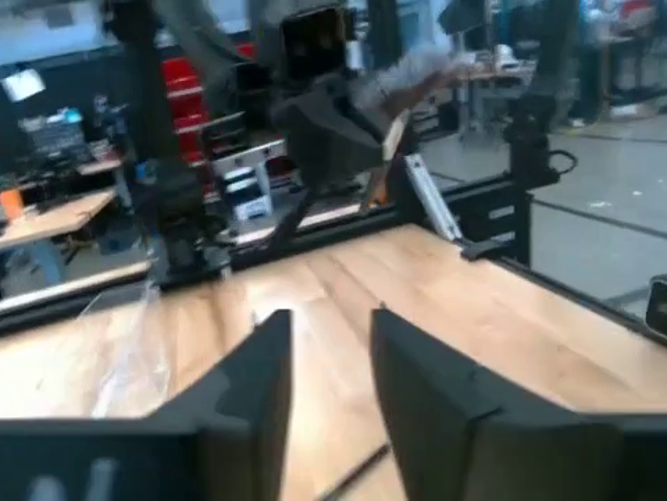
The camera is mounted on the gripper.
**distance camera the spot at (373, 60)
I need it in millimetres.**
roughly 654 millimetres

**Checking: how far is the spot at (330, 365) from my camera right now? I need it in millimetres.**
roughly 412 millimetres

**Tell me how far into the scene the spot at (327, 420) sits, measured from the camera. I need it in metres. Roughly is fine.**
roughly 0.35 metres

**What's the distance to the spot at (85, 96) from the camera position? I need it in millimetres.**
roughly 3787 millimetres

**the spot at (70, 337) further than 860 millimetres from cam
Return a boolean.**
false

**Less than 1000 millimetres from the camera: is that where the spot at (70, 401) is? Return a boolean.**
true

